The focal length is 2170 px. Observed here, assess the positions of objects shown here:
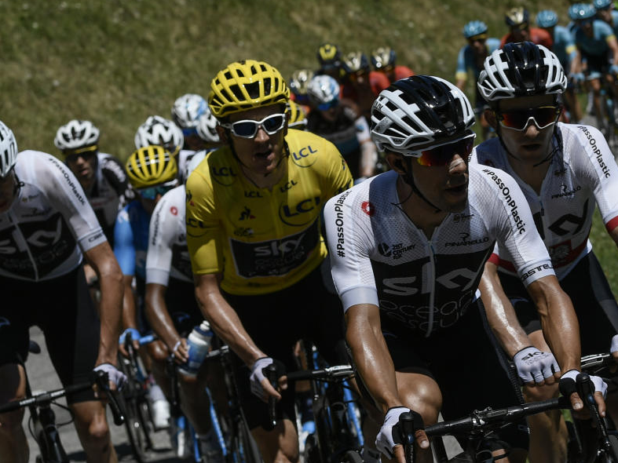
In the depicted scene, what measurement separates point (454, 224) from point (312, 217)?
311 cm

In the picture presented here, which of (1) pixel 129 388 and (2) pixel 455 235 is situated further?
(1) pixel 129 388

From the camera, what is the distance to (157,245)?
48.1 ft

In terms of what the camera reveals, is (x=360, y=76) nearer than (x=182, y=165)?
No

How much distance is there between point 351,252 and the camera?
29.4ft

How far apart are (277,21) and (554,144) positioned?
153 feet

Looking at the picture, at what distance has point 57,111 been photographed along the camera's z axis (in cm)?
4597

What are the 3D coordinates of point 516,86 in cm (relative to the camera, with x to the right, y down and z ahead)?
(95, -66, 996)

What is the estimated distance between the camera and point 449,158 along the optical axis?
8403 mm

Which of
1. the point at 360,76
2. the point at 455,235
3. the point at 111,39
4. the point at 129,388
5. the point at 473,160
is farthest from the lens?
the point at 111,39

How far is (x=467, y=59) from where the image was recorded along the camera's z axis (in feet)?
106

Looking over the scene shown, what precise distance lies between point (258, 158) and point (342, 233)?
7.35 ft

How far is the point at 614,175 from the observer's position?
10.1 metres

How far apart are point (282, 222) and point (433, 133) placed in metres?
3.58

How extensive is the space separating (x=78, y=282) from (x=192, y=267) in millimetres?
2117

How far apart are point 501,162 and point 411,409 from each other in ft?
8.67

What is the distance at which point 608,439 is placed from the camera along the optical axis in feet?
27.1

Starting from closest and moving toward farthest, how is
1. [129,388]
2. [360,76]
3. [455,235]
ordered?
[455,235] → [129,388] → [360,76]

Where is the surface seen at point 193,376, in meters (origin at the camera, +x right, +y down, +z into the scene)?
(-0.78, 0.98, 14.71)

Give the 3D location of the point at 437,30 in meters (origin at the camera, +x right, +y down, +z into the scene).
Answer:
(3.69, -5.75, 62.22)

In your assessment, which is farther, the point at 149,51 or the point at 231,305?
the point at 149,51

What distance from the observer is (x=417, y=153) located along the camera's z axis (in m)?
8.48

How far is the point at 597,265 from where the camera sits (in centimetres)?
1109
